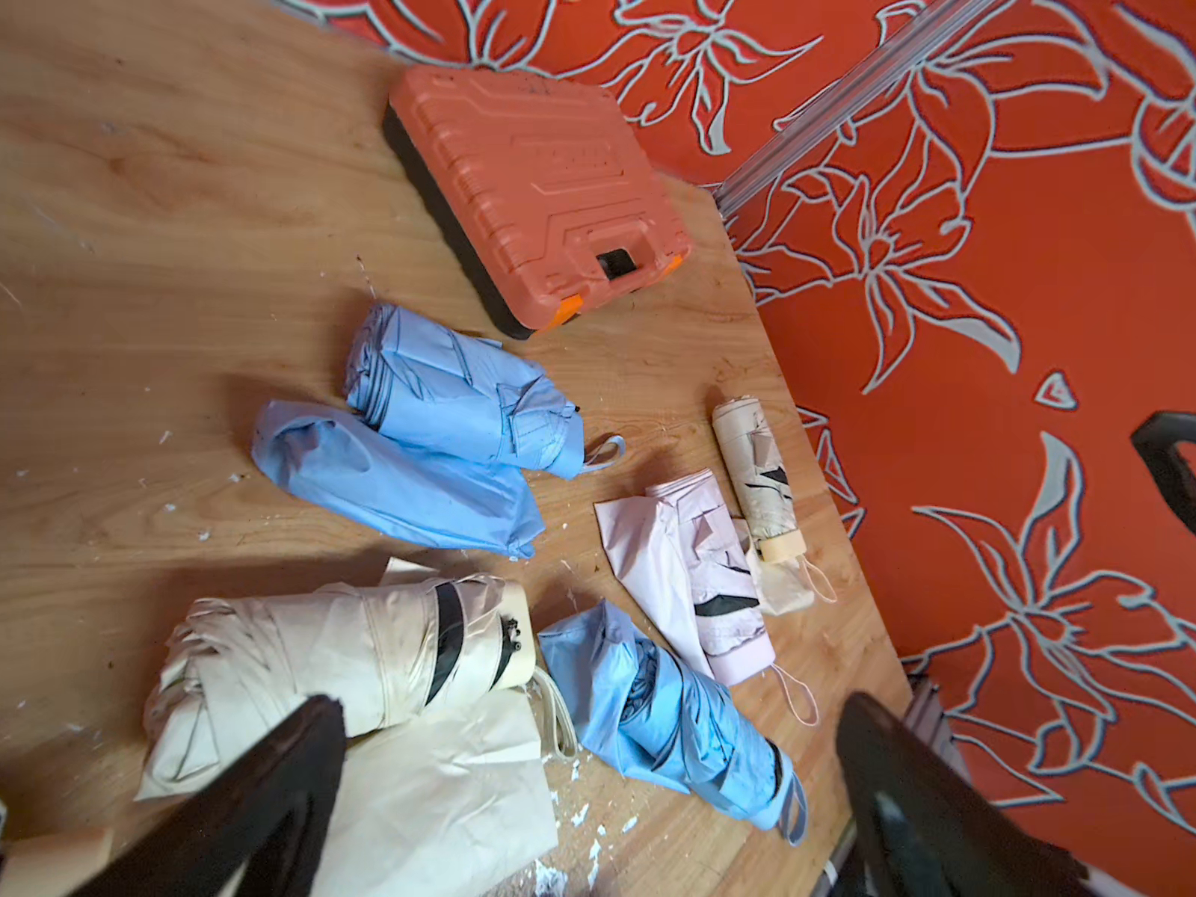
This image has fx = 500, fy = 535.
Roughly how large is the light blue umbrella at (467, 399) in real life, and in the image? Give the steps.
Physical span ≈ 16.0 cm
Edges: (350, 355), (583, 443)
Span in the image = √((583 − 350)² + (443 − 355)²) = 249 px
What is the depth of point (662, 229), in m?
0.505
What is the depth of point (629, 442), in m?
0.449
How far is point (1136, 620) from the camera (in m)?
0.555
